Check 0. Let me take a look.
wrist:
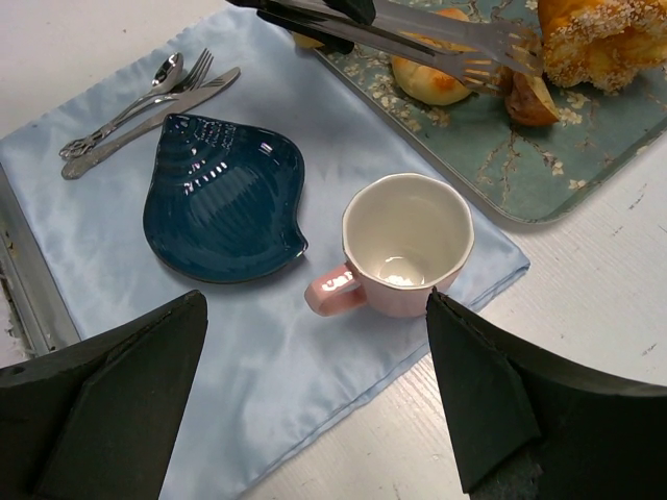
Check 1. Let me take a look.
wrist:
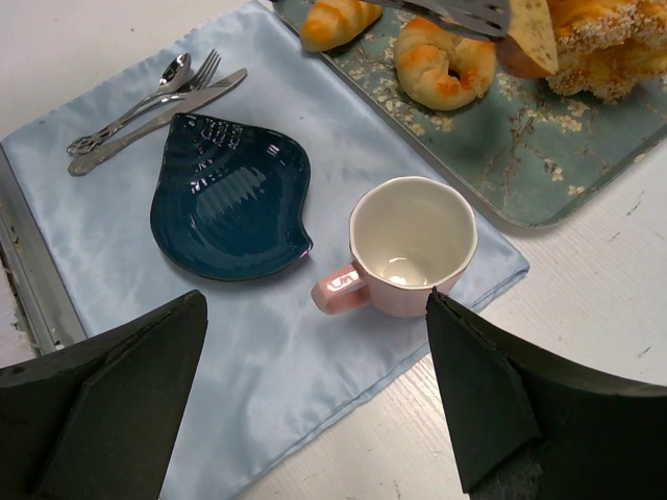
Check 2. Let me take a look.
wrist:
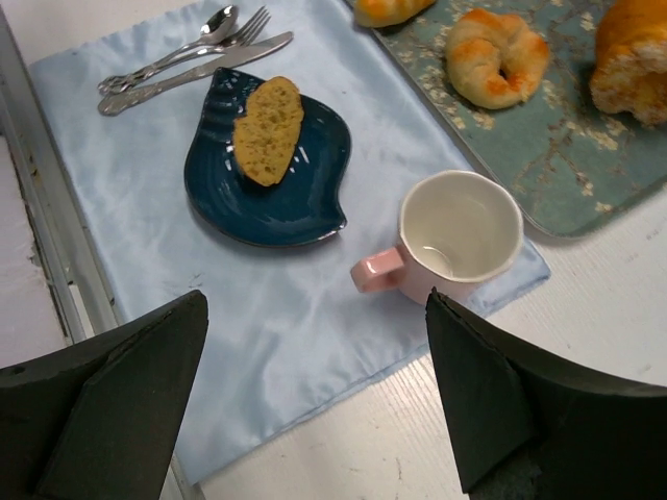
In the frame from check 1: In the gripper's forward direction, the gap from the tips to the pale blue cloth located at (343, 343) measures 8.0 cm.
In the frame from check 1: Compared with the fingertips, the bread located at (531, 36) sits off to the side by 15.1 cm right.
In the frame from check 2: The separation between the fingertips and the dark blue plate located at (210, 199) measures 25.2 cm.
